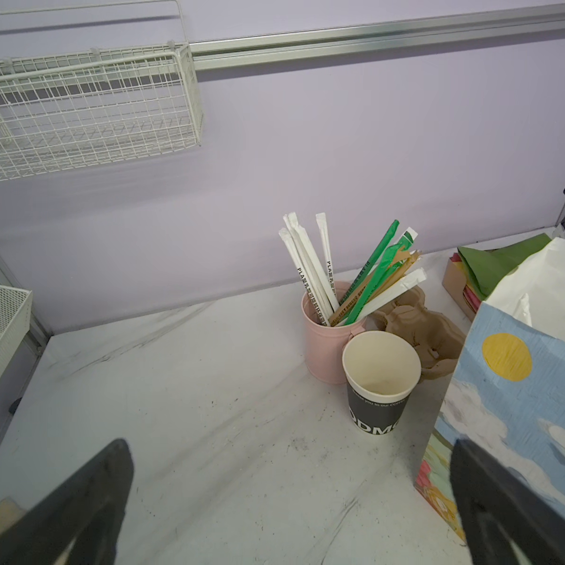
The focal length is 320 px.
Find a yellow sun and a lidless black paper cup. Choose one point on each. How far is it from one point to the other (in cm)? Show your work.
Yellow sun: pixel (505, 351), depth ≈ 20.5 cm
Lidless black paper cup: pixel (380, 359), depth ≈ 41.8 cm
Gap across the image ≈ 6.1 cm
Depth gap = 41.8 − 20.5 = 21.3 cm
Total distance = √(gap across the image² + depth gap²) = √(6.1² + 21.3²) = 22.2 cm
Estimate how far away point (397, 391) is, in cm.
41.2
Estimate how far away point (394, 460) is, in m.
0.391
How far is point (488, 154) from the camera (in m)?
0.636
